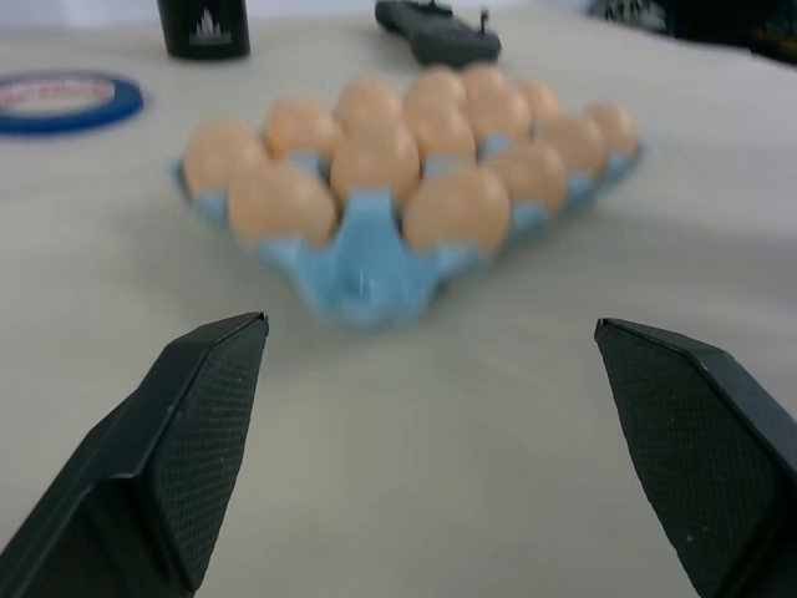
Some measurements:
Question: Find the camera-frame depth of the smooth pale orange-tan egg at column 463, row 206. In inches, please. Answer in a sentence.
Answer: From the lens, the smooth pale orange-tan egg at column 463, row 206 is about 7.7 in away.

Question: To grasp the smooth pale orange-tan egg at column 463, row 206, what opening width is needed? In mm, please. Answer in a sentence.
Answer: The span of the smooth pale orange-tan egg at column 463, row 206 from edge to edge is 43 mm.

